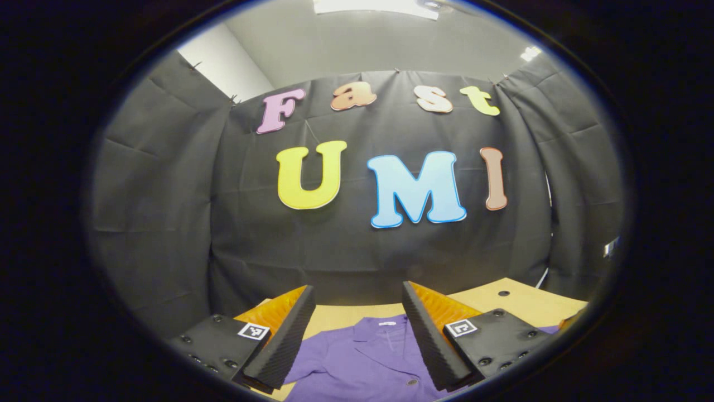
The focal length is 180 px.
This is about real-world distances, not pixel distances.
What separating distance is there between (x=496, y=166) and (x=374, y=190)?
544mm

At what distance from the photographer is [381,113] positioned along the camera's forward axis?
0.639 metres

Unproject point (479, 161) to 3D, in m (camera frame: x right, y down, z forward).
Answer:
(0.514, -0.209, 0.600)

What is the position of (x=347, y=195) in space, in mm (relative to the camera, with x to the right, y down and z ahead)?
(-35, -37, 615)

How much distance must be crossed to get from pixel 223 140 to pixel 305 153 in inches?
20.20

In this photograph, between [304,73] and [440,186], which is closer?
[440,186]

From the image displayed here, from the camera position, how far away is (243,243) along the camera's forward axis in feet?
2.007

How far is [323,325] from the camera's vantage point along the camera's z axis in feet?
1.441

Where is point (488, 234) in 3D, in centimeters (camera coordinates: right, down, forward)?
(51.2, 12.9, 55.4)

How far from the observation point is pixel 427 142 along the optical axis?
24.45 inches

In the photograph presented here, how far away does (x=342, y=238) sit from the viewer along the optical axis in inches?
23.91

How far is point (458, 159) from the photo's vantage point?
1.992ft

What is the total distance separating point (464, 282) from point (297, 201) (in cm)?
74.5

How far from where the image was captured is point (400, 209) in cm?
59.3

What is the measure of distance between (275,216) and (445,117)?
2.771ft

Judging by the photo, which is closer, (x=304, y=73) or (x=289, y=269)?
(x=289, y=269)

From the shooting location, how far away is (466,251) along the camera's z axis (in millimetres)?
575

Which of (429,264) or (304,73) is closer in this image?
(429,264)

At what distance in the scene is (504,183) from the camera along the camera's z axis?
0.553 metres

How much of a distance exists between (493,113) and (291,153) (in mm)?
996

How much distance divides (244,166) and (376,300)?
830 mm
